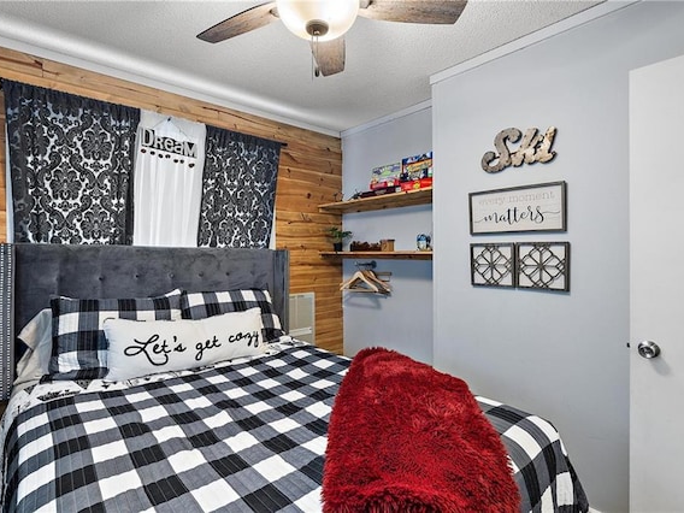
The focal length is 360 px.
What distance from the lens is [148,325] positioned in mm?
1863

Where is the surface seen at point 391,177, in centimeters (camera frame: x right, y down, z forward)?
(44, -70, 325)

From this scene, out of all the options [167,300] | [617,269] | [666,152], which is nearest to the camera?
[666,152]

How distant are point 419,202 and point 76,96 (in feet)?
8.10

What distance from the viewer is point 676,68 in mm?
1480

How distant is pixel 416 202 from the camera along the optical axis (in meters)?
3.04

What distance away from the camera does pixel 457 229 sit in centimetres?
242

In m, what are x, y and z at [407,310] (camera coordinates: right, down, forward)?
(0.56, 0.46, 3.16)

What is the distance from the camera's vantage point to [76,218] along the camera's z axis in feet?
7.02

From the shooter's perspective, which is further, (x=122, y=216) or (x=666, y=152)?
(x=122, y=216)

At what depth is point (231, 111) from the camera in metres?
2.92

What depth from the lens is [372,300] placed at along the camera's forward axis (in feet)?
11.4

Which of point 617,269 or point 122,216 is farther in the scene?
point 122,216

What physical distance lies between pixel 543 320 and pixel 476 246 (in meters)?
0.57

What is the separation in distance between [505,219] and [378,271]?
4.66ft

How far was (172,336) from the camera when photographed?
1881mm

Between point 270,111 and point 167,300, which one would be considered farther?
point 270,111

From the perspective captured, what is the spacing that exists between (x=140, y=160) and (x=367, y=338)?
8.00 feet

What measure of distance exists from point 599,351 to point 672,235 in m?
0.67

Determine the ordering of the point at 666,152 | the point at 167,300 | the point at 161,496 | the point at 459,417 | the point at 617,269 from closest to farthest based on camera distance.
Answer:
the point at 161,496
the point at 459,417
the point at 666,152
the point at 617,269
the point at 167,300

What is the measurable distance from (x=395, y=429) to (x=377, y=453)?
124mm

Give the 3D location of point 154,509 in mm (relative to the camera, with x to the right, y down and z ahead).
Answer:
(-466, 630, 884)

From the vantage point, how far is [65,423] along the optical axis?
4.22ft
